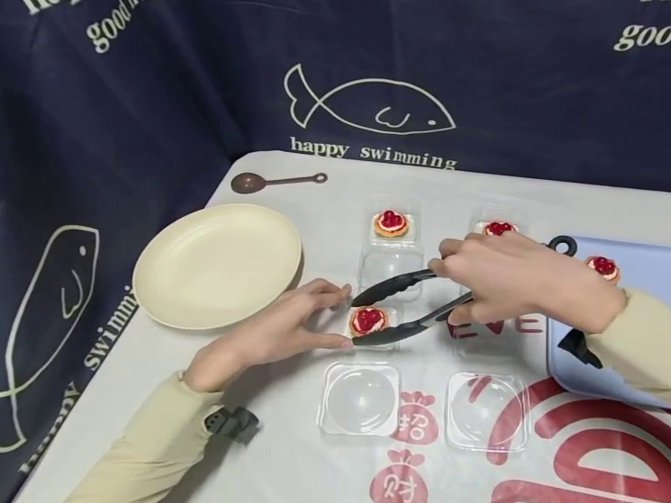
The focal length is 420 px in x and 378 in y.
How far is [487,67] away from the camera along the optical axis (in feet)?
1.43

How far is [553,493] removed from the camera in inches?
13.69

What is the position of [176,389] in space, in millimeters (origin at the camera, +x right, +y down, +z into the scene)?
(-123, 122, 365)

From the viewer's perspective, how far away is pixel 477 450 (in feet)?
1.25

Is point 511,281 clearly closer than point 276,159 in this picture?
Yes

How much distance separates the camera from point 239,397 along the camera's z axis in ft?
1.50

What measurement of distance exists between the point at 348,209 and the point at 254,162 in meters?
0.20

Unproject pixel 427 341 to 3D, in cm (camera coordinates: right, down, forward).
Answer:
(10.2, 11.1, 46.1)

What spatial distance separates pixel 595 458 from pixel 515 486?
0.261 ft

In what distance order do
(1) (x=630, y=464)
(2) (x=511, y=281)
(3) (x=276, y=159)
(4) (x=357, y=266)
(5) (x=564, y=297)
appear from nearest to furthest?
(5) (x=564, y=297)
(2) (x=511, y=281)
(1) (x=630, y=464)
(4) (x=357, y=266)
(3) (x=276, y=159)

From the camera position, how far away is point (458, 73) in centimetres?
45.6

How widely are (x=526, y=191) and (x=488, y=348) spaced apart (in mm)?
265

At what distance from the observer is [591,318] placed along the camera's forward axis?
0.837ft

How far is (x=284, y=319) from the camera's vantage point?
0.40m

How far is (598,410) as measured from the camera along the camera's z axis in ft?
1.23

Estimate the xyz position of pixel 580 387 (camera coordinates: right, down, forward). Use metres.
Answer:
(0.238, 0.149, 0.381)

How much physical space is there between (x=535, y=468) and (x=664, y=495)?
0.11 metres

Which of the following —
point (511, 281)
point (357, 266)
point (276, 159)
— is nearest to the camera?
point (511, 281)

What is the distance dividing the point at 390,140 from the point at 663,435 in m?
0.50

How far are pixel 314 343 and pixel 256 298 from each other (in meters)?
0.13

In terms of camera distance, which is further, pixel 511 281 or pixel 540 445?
pixel 540 445

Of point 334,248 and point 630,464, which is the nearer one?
point 630,464

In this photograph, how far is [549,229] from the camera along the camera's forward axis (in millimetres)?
514
